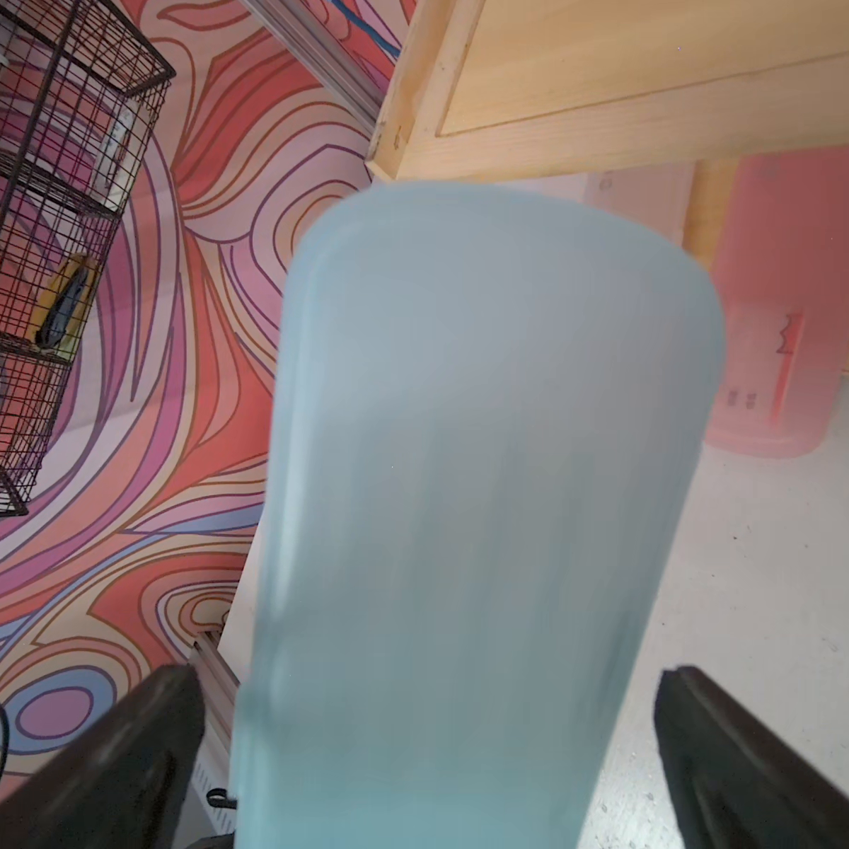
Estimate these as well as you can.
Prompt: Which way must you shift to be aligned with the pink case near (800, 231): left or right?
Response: Confirmed: right.

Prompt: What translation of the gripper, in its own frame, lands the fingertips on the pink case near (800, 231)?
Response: Shift 8.3in right, 2.3in up and 9.2in forward.

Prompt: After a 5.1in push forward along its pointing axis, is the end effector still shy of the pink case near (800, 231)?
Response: Yes

